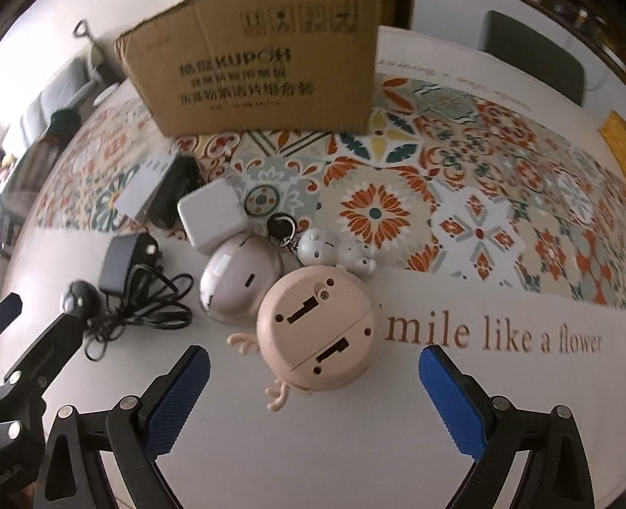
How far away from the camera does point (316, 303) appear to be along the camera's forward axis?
5.26 inches

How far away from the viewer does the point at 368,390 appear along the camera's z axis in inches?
5.72

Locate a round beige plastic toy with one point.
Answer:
[316, 328]

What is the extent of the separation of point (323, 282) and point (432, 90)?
12.46 inches

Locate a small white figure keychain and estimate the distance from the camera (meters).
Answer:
[331,249], 0.164 meters

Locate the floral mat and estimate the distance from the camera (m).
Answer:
[457, 203], 0.197 m

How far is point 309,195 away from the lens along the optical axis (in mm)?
207

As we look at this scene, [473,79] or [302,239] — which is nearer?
[302,239]

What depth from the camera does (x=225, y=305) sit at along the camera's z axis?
0.150 meters

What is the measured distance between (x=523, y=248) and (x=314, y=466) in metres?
0.239

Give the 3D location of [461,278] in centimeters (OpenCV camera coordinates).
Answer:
(10.9, 1.6, 17.0)

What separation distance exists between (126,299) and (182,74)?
7.76 inches

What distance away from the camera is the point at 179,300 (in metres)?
0.178

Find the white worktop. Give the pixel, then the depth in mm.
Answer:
[309,469], 125 mm

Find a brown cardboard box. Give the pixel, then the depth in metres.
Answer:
(258,68), 0.169 metres

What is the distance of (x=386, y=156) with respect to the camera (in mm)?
221

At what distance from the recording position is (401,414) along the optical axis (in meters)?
0.137

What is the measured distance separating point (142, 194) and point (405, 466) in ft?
1.012

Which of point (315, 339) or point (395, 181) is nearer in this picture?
point (315, 339)

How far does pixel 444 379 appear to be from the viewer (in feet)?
0.266

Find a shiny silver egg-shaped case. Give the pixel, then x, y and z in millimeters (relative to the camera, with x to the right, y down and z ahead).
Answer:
[236,286], at (-46, 19, 151)

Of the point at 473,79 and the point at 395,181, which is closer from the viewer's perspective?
the point at 395,181

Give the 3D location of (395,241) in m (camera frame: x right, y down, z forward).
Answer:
(0.061, -0.010, 0.185)
